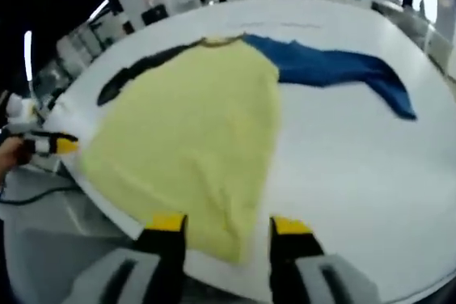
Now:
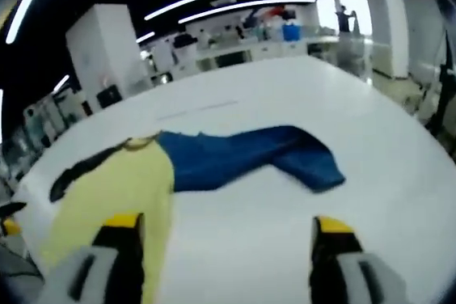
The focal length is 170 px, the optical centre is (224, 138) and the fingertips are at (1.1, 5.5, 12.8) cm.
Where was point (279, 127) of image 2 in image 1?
[369, 56]
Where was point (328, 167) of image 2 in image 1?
[405, 101]
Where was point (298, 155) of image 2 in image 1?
[386, 83]
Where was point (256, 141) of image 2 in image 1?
[350, 61]
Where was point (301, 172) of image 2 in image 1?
[389, 96]
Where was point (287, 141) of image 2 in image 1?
[376, 70]
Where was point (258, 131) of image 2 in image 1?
[351, 53]
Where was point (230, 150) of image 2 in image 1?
[328, 61]
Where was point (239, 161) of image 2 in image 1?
[339, 72]
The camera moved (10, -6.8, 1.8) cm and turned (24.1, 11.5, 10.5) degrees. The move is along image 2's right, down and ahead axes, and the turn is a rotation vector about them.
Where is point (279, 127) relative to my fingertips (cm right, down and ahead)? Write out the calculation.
Same point in image 1: (369, 56)
Lens distortion: too large to triangulate
Depth ≈ 28.1 cm
Right of the camera ≈ 9.4 cm
Down from the camera ≈ -2.0 cm
From the fingertips = (right, down, depth) - fingertips = (9.4, -2.0, 28.1) - (1.1, 5.5, 12.8) = (8.3, -7.5, 15.3) cm
Is that point where the fingertips would close? no
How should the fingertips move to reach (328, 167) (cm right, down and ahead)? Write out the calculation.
Same point in image 1: (405, 101)
Lens distortion: too large to triangulate
Depth ≈ 19.9 cm
Right of the camera ≈ 14.2 cm
Down from the camera ≈ 3.9 cm
From the fingertips = (right, down, depth) - fingertips = (14.2, 3.9, 19.9) - (1.1, 5.5, 12.8) = (13.1, -1.6, 7.1) cm
Is that point where the fingertips would close? no
